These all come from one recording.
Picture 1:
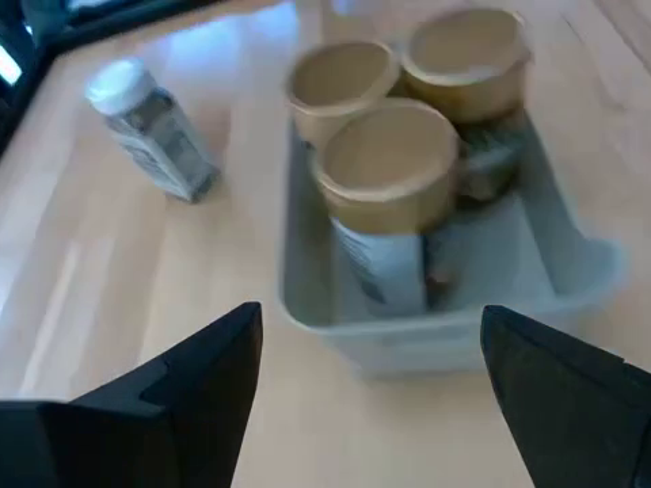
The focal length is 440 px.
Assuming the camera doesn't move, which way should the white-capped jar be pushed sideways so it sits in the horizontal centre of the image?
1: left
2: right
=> 2
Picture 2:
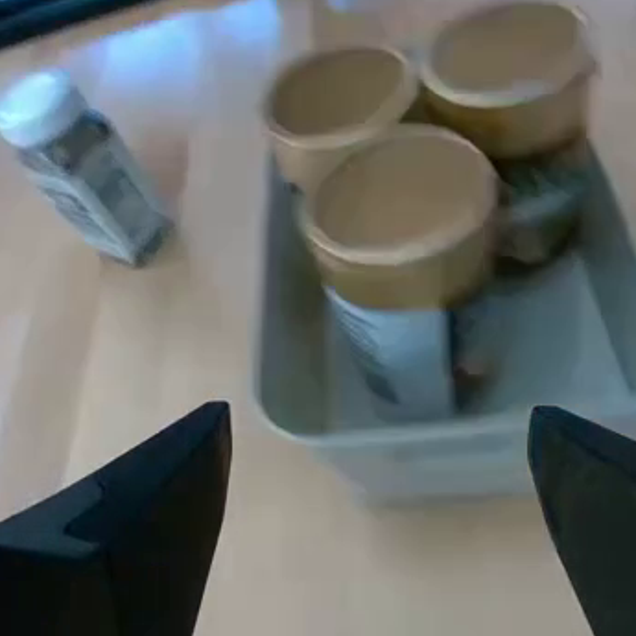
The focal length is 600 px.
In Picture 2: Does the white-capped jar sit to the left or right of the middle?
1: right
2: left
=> 2
